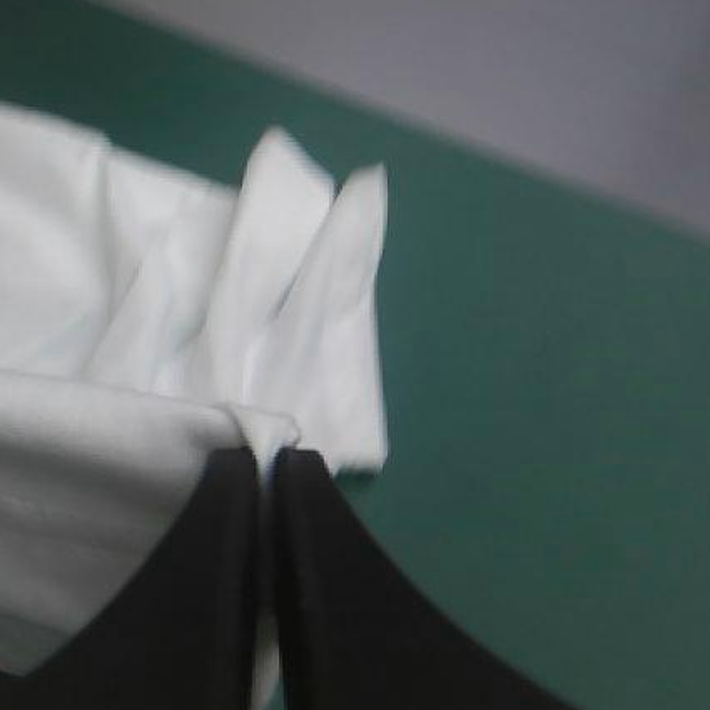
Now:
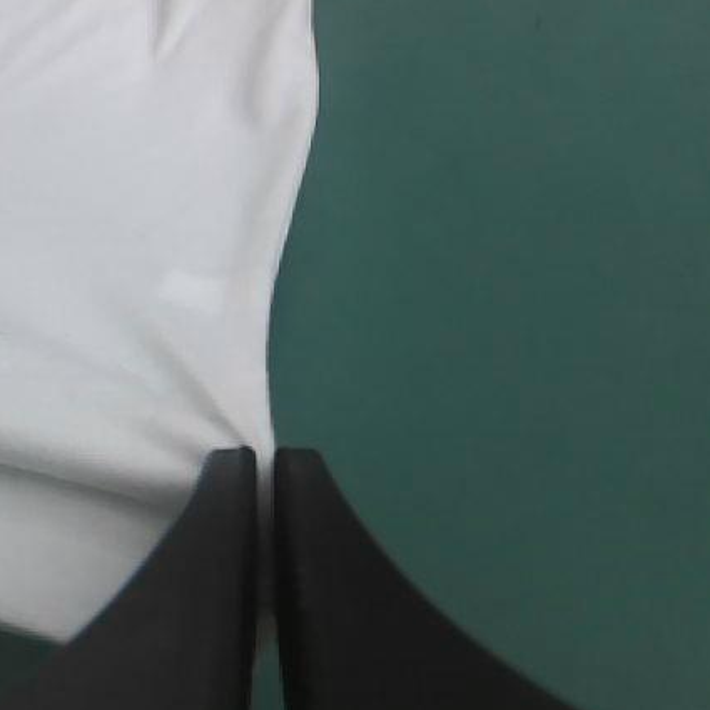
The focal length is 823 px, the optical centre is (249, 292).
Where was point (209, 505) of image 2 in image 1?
on the gripper
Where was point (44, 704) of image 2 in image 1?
on the gripper
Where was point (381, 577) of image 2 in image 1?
on the gripper
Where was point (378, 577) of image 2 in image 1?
on the gripper
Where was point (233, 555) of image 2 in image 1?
on the gripper
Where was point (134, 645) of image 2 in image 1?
on the gripper
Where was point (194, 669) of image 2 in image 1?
on the gripper
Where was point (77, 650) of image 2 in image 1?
on the gripper
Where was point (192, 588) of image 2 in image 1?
on the gripper
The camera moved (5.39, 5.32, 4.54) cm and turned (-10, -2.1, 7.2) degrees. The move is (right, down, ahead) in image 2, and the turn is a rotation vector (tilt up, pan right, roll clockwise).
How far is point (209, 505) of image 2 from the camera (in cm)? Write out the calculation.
Match in image 1: it moves with the camera, so can't triangulate
Depth by eye ≈ 10.0 cm
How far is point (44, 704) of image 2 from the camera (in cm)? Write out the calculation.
Match in image 1: it moves with the camera, so can't triangulate
Depth by eye ≈ 6.2 cm
